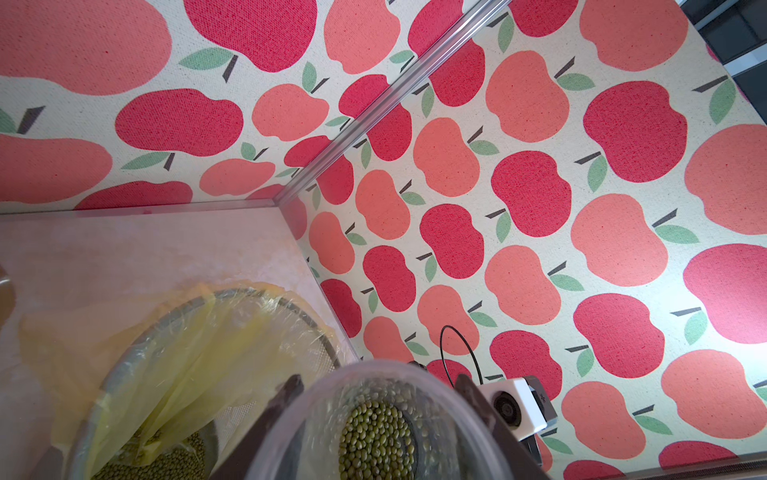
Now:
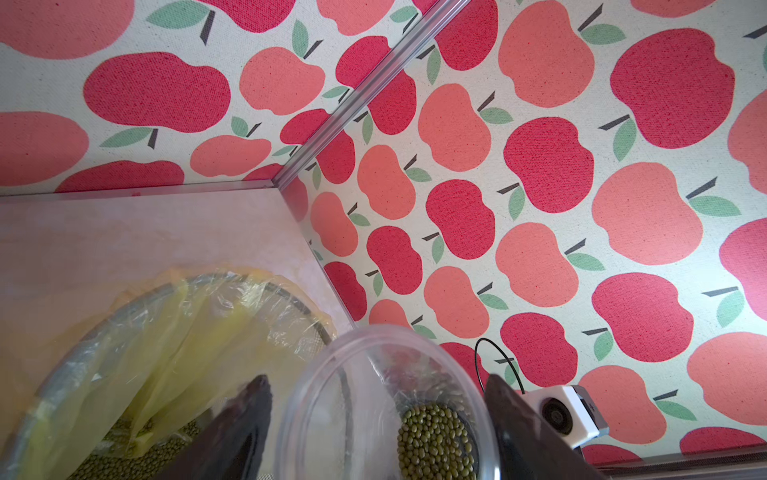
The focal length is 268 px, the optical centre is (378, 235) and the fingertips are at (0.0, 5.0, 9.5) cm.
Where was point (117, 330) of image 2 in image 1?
[160, 336]
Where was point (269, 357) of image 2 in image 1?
[279, 366]
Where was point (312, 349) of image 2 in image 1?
[317, 360]
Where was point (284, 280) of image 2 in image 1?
[294, 296]
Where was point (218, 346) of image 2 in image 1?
[234, 355]
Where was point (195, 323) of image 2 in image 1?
[217, 334]
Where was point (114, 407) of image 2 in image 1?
[144, 408]
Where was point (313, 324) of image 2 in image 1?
[319, 336]
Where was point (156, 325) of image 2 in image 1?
[188, 333]
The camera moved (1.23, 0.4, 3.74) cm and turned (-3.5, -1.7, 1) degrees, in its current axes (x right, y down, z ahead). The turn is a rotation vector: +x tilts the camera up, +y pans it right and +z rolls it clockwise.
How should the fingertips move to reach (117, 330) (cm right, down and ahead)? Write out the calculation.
Match in image 1: (160, 336)
Lens distortion: small
Corrected for the turn = (160, 336) rotated by (3.5, 1.7, -1) degrees = (179, 319)
Shift in x = 179 - 117 = 62 px
Pixels from centre = 179 - 378 = -199 px
Depth = (focal length × move right - pixels from centre × move ahead) / shift = (268 × 1.23 - (-199) × 3.74) / 62 = (329.64 - (-744.26)) / 62 = 1073.9 / 62 = 17.3 cm
Right of the camera ≈ -16.9 cm
Down from the camera ≈ 5.8 cm
From the fingertips = (right, down, depth) - fingertips = (-16.9, 5.8, 17.3) - (0.0, 5.0, 9.5) = (-16.9, 0.8, 7.8) cm
Between the fingers? no
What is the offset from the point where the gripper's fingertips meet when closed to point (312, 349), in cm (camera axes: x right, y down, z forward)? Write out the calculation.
Match in image 1: (317, 360)
Lens distortion: small
Corrected for the turn = (317, 360) rotated by (3.5, 1.7, -1) degrees = (329, 341)
Shift in x = 329 - 312 = 17 px
Pixels from centre = 329 - 378 = -49 px
Depth = (focal length × move right - pixels from centre × move ahead) / shift = (268 × 1.23 - (-49) × 3.74) / 17 = (329.64 - (-183.26)) / 17 = 512.9 / 17 = 30.2 cm
Right of the camera ≈ -7.4 cm
Down from the camera ≈ 12.0 cm
From the fingertips = (right, down, depth) - fingertips = (-7.4, 12.0, 30.2) - (0.0, 5.0, 9.5) = (-7.4, 7.0, 20.7) cm
Between the fingers? no
